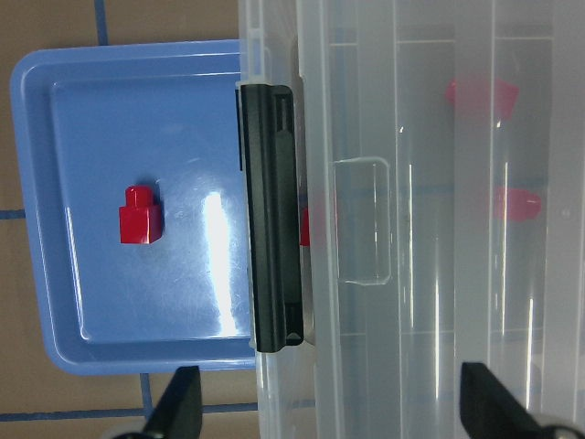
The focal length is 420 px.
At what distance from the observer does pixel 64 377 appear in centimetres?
48.9

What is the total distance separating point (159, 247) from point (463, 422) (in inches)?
15.05

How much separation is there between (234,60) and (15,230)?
0.991 ft

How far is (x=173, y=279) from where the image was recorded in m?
0.468

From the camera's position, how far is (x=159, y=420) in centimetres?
11.2

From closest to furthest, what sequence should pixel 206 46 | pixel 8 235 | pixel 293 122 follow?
pixel 293 122
pixel 206 46
pixel 8 235

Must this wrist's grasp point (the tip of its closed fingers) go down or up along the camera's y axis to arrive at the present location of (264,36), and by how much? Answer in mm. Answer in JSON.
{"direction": "up", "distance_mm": 178}

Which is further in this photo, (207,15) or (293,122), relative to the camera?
(207,15)

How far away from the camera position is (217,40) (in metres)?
0.413

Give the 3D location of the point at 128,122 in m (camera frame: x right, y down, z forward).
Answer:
(-0.176, -0.101, 0.442)

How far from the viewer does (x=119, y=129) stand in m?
0.443

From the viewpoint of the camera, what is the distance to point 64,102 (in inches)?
17.27

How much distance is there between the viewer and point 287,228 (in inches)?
11.32

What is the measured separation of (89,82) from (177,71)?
3.68 inches

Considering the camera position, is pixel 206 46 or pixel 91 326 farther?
pixel 91 326

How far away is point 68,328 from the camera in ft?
1.525

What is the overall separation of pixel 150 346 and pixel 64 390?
123 mm

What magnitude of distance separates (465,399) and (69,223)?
1.448 feet

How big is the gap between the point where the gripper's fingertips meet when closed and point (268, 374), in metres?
0.157

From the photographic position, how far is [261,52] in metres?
0.275

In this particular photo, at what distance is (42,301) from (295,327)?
30.5 cm

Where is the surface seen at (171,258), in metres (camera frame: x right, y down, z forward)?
(-0.138, 0.044, 0.465)

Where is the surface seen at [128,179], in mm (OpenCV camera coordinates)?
(-180, -42, 452)

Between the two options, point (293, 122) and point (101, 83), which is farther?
point (101, 83)

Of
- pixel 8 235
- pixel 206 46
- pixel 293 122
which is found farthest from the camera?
pixel 8 235

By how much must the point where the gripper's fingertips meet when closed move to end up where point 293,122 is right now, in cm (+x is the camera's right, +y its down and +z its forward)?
(-1.4, -12.3, 12.3)
